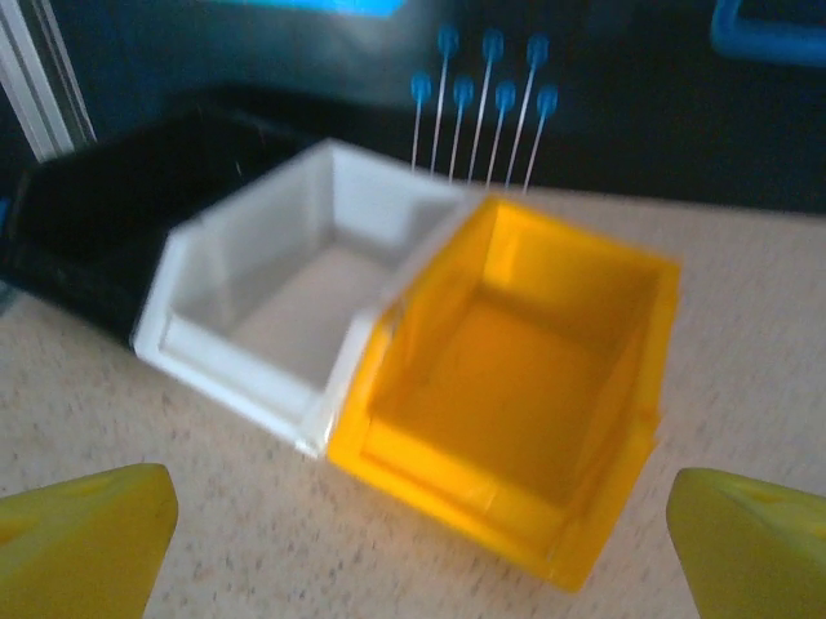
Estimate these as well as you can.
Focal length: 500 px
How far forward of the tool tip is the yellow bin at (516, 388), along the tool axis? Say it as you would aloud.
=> one hundred eighty-one millimetres
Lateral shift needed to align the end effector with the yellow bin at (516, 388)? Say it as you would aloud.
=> right fifty-eight millimetres
